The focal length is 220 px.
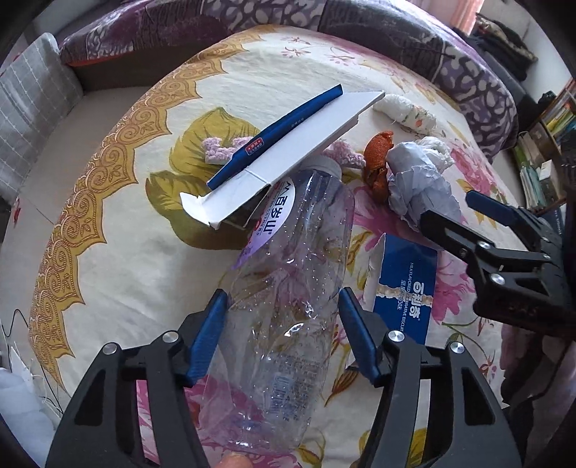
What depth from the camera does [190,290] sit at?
0.148m

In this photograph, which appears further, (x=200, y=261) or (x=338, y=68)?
(x=338, y=68)

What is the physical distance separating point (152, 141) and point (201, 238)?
0.414 ft

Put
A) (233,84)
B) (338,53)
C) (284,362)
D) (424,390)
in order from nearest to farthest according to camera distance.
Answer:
(284,362) → (424,390) → (233,84) → (338,53)

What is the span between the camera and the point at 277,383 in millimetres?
72

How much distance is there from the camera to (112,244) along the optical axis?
15.1cm

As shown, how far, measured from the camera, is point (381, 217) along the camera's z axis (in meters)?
0.179

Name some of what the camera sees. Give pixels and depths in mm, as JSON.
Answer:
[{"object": "blanket", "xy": [119, 252], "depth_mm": 150}, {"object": "white box", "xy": [288, 158], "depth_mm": 123}, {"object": "bottle", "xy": [288, 284], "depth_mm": 99}]

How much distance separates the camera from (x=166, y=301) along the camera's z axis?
0.143 metres

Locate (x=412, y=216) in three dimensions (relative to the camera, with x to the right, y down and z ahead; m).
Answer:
(0.104, -0.018, 0.159)

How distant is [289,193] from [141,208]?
13.3cm

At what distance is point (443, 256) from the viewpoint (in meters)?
0.173

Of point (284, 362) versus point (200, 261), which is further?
point (200, 261)

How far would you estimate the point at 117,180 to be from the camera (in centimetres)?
16.8

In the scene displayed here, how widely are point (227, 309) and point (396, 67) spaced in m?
0.448

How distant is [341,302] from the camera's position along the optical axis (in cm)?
10.2

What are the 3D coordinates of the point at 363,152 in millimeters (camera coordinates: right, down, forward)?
(78, -85, 198)

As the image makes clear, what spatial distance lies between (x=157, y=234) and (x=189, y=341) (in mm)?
117
